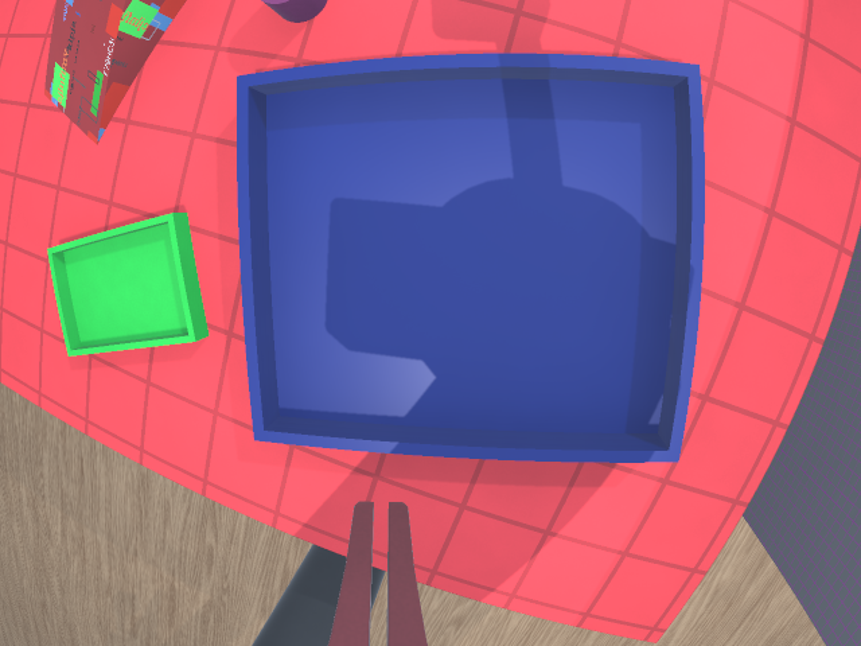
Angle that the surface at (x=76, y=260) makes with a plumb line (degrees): 90
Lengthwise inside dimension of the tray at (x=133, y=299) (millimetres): 86
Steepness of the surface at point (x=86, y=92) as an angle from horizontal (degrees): 26
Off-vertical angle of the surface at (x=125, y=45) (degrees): 0
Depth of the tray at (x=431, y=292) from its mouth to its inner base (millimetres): 18
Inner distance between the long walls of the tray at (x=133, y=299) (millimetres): 55
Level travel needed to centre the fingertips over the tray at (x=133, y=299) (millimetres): 168
